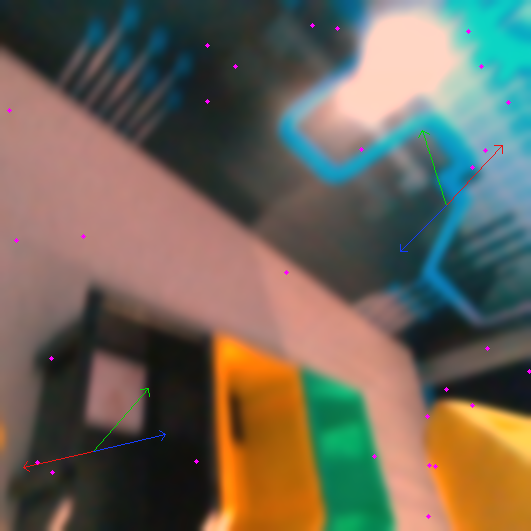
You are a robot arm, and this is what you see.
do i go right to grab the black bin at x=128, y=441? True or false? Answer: false
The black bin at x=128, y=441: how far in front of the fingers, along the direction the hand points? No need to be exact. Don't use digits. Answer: seven inches
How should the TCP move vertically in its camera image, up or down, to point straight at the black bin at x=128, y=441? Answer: down
